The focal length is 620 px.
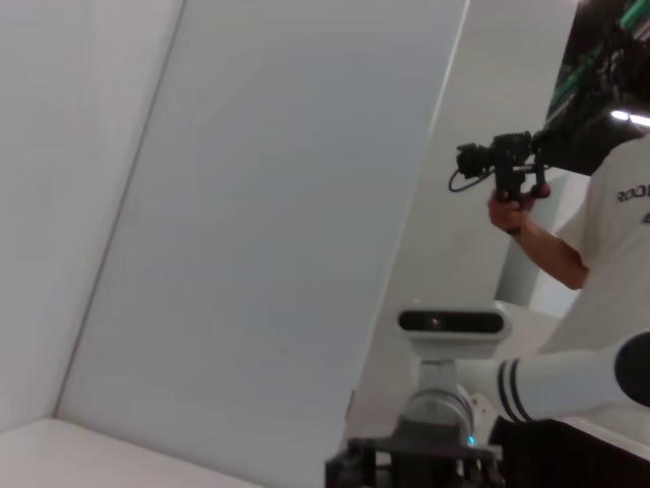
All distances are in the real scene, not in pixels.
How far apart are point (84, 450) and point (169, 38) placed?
55.2cm

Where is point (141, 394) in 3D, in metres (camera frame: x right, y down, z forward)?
(-0.240, 0.202, 0.849)

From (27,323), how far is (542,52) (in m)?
1.339

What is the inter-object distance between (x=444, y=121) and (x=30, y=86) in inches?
45.04

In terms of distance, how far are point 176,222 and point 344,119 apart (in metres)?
0.271

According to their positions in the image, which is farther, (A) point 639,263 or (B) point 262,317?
(A) point 639,263

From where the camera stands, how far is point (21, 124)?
0.614 meters

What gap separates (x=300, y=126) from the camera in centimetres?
84.7

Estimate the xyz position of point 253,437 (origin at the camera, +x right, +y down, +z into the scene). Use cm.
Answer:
(-8.7, 25.8, 84.0)

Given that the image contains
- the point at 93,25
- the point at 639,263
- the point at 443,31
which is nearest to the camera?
the point at 93,25

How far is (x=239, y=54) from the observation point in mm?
855

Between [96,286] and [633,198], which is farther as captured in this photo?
[633,198]

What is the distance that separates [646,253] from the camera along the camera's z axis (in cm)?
104.4

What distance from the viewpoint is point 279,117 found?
2.787 feet

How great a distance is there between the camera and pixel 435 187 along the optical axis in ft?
5.094

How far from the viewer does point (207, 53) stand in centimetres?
85.8

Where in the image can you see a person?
(569, 234)

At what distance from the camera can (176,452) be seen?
2.742 ft
